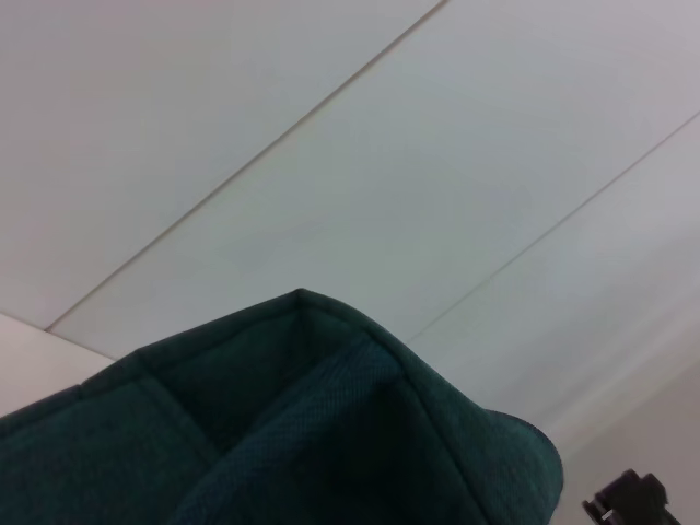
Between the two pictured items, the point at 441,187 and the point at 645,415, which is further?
the point at 645,415

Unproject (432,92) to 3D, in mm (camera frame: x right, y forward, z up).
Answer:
(65, 482, 125)

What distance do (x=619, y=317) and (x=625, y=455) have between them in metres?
0.69

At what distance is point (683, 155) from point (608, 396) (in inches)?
29.11

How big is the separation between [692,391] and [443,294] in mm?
1152

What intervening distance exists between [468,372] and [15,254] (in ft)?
2.04

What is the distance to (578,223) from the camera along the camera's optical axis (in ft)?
2.44

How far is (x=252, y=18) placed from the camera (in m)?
0.37

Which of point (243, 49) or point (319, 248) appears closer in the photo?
point (243, 49)

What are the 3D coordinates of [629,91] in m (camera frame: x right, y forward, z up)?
(0.258, 0.607, 0.157)

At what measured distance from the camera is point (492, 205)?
0.63m

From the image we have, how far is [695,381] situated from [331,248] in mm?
1348

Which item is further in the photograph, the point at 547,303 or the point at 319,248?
the point at 547,303

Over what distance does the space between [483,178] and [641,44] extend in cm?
16.9

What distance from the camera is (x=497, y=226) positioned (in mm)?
661

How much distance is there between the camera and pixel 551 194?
668 mm

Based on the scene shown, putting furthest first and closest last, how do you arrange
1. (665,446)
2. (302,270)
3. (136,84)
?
(665,446) → (302,270) → (136,84)

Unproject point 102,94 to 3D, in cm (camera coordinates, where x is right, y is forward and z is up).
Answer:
(-13.1, 36.5, 9.3)

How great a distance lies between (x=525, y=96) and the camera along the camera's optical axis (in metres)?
0.54

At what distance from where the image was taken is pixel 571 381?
1154mm

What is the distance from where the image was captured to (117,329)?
0.50 m

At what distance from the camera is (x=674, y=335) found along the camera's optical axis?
128.5 centimetres

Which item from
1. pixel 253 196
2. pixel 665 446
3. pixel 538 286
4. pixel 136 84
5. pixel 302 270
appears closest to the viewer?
pixel 136 84
